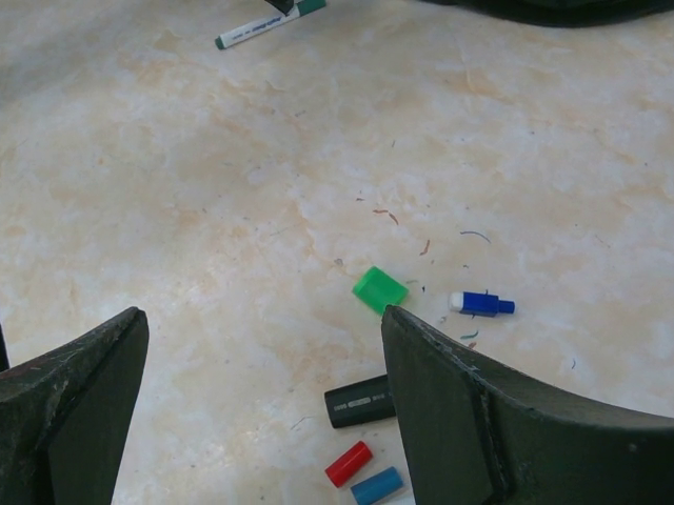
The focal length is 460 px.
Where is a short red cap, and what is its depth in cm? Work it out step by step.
Pixel: (353, 460)
Edge pixels: (331, 479), (367, 447)
Size in the image = sqrt((367 - 331)**2 + (479 - 447)**2) = 48 px
True size ~ 2.9 cm
Depth = focal length * true size / size in the image = 460 * 2.9 / 48 = 27.8 cm
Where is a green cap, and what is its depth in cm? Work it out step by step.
Pixel: (380, 291)
Edge pixels: (369, 305), (390, 277)
Size in the image = sqrt((390 - 369)**2 + (305 - 277)**2) = 35 px
True size ~ 2.5 cm
Depth = focal length * true size / size in the image = 460 * 2.5 / 35 = 32.9 cm
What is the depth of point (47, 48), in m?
0.53
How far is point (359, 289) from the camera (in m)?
0.32
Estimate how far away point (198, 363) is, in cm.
33.1
